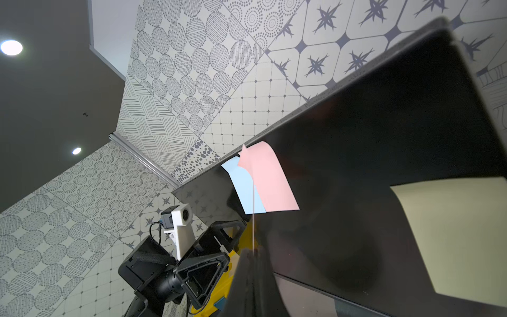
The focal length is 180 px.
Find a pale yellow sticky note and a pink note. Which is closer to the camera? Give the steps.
Pale yellow sticky note: at (455, 210), depth ≈ 11.4 cm
Pink note: at (259, 162), depth ≈ 19.8 cm
Compare the depths: 11.4 < 19.8
Closer: pale yellow sticky note
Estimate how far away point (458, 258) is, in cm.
11.6
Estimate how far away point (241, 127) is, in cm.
62.1
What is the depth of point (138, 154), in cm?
94.1
